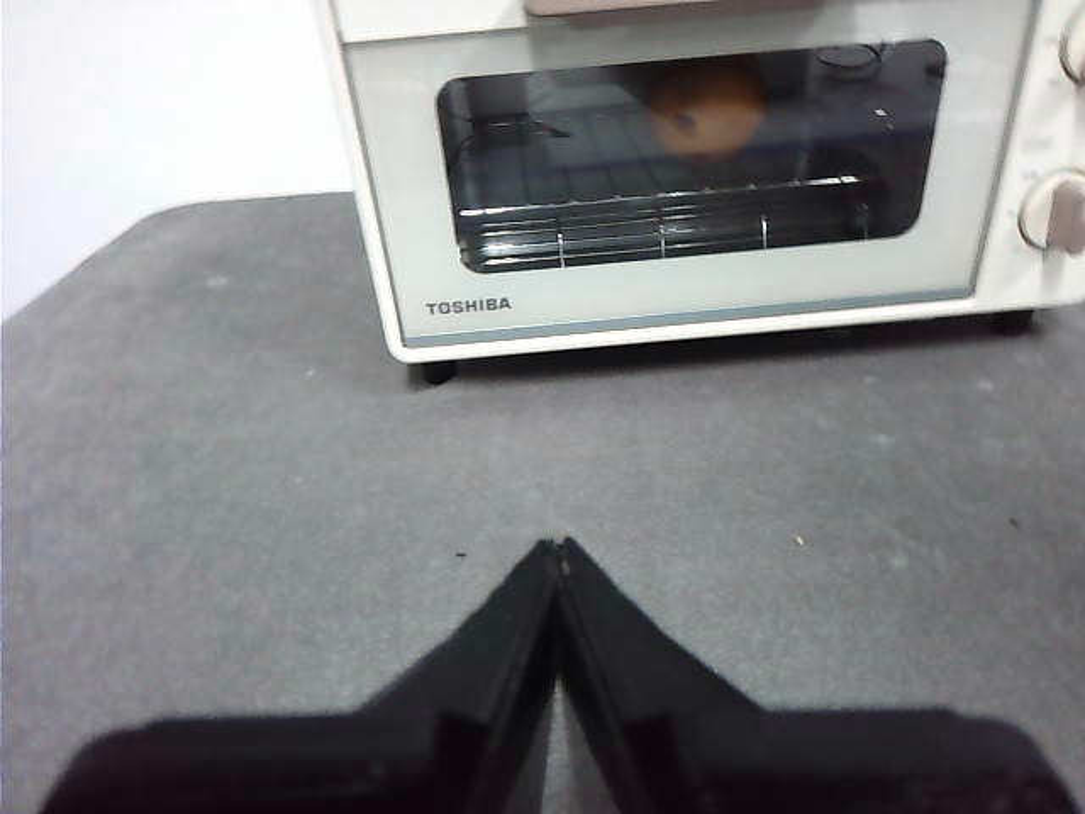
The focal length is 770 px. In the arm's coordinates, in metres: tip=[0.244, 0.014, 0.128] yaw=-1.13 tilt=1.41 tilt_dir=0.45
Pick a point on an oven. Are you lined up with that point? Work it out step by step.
Oven: pixel (678, 297)
Where the gripper would land if it went straight down: below the image
Error right in the image ~ 0.059 m
Error up in the image ~ 0.270 m
Image right, in the arm's axes = (cos(yaw), sin(yaw)) = (cos(-1.13), sin(-1.13)) = (0.427, -0.904)
Image up, in the arm's axes = (-sin(yaw), cos(yaw)) = (0.904, 0.427)
Move = error right * image right + error up * image up = 0.059 * (0.427, -0.904) + 0.270 * (0.904, 0.427) = (0.269, 0.062) m
Target = tip + move = (0.244, 0.014) + (0.269, 0.062) = (0.513, 0.076) m
Length of the move = sqrt(0.269**2 + 0.062**2) = 0.276 m
Lined up (within 0.02 m)? 0.276 >= 0.02, so no
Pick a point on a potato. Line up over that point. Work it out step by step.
Potato: pixel (704, 105)
Where the gripper would land if it went straight down: below the image
Error right in the image ~ 0.067 m
Error up in the image ~ 0.267 m
Image right, in the arm's axes = (cos(yaw), sin(yaw)) = (cos(-1.13), sin(-1.13)) = (0.427, -0.904)
Image up, in the arm's axes = (-sin(yaw), cos(yaw)) = (0.904, 0.427)
Move = error right * image right + error up * image up = 0.067 * (0.427, -0.904) + 0.267 * (0.904, 0.427) = (0.270, 0.053) m
Target = tip + move = (0.244, 0.014) + (0.270, 0.053) = (0.514, 0.067) m
Length of the move = sqrt(0.270**2 + 0.053**2) = 0.275 m
Lined up to begin with (within 0.02 m)? 0.275 >= 0.02, so no
